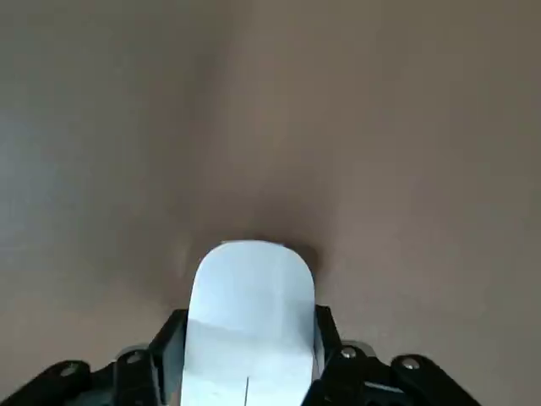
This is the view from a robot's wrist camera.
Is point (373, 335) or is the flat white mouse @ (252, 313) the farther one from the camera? Point (373, 335)
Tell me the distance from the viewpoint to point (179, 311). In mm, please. Approx. 142 mm
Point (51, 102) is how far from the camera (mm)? Approx. 155 mm
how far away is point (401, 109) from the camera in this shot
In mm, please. Approx. 163 mm
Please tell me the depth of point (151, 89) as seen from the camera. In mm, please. Approx. 157 mm
